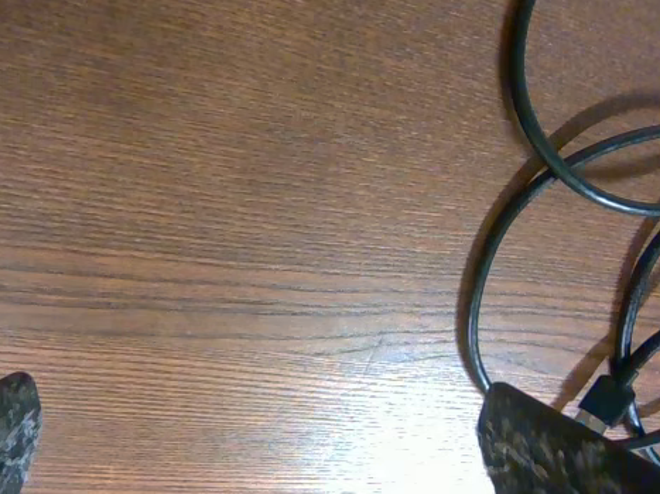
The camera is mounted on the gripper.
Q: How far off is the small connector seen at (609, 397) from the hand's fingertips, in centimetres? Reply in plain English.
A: Around 20 centimeters, I'd say.
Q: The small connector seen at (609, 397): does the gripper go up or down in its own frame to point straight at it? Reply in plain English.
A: You'd move down.
